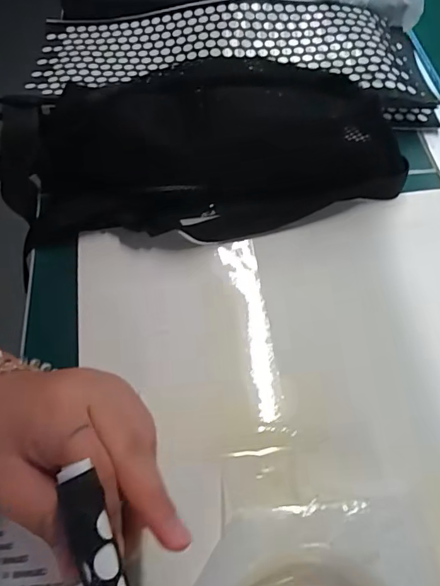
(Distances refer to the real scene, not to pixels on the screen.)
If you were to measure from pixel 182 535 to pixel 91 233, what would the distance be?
226mm

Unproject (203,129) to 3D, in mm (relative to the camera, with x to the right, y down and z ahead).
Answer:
(-12, -121, 317)

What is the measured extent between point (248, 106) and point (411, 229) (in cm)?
16.5

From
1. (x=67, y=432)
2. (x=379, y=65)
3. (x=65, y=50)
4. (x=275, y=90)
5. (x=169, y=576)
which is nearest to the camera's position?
(x=67, y=432)

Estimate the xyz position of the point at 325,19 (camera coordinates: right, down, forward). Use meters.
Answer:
(0.104, -0.271, 0.412)

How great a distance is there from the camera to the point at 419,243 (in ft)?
1.167

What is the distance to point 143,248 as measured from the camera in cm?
34.5

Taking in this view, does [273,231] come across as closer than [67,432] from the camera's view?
No

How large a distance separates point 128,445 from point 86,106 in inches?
8.91

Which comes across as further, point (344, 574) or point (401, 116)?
point (401, 116)

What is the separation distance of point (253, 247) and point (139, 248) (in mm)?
89

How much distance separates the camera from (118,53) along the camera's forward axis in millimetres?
422

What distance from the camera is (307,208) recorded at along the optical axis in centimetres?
35.4

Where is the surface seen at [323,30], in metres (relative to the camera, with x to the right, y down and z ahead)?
(0.101, -0.257, 0.409)

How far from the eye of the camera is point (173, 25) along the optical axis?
426 mm

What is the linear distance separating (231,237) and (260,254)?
0.026 meters

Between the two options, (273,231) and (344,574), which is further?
(273,231)

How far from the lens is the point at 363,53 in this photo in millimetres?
396

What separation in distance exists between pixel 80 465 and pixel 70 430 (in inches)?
0.96

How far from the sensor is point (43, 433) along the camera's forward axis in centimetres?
20.1

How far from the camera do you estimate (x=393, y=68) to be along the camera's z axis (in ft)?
1.302

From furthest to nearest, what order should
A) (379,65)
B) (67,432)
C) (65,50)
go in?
(65,50) > (379,65) > (67,432)

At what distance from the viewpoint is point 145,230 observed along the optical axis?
33.3cm
